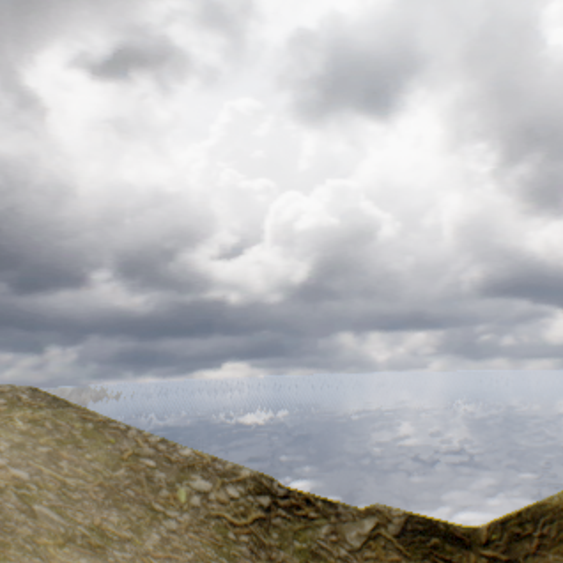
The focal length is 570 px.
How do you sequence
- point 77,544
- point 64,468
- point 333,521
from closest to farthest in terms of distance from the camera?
point 77,544 → point 64,468 → point 333,521

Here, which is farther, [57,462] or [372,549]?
[372,549]

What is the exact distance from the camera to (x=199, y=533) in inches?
1073

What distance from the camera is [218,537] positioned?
91.4 ft

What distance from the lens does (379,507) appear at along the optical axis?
104ft

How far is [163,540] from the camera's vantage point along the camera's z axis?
25176mm

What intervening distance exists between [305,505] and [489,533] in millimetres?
8667

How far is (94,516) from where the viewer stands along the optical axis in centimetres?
2395

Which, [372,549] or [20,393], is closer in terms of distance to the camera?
[372,549]

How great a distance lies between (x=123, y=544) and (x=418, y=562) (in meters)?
13.7

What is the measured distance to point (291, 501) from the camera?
31.9 metres

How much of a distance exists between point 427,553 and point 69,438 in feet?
59.9

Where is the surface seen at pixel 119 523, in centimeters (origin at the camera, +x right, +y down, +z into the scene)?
(-674, 944, 2470)

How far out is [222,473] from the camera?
32.3 meters

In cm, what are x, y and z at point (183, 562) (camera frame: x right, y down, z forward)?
(-406, 1061, 2445)

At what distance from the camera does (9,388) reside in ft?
116

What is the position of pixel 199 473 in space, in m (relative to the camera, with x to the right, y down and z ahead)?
(-4.54, 9.61, 31.69)

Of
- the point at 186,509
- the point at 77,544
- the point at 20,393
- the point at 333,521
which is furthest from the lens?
the point at 20,393

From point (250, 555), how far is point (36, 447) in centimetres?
1099

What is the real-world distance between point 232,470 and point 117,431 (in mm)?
6872

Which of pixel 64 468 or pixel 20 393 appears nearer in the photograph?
pixel 64 468

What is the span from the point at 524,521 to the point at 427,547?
4712mm

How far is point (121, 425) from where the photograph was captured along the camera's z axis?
1359 inches
